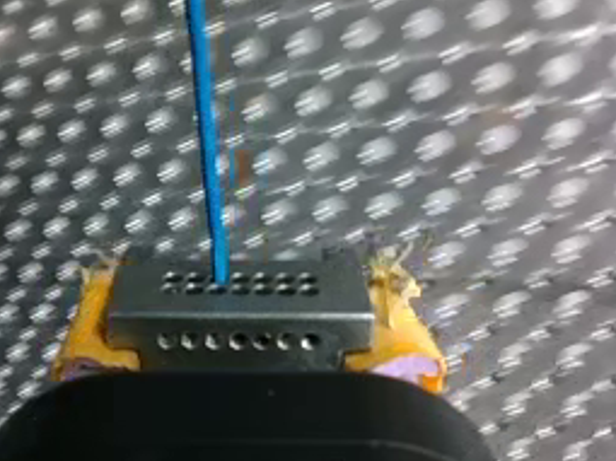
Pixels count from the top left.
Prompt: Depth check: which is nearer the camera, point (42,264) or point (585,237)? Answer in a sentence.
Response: Pretty sure it's point (585,237).

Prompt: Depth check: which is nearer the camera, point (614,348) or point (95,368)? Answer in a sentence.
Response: Pretty sure it's point (95,368).

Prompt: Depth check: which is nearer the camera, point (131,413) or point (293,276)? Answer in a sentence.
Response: Pretty sure it's point (131,413).

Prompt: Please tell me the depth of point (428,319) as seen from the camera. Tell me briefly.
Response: 27.7 centimeters.

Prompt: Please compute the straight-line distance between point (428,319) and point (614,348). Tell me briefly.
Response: Straight line: 6.3 centimeters.

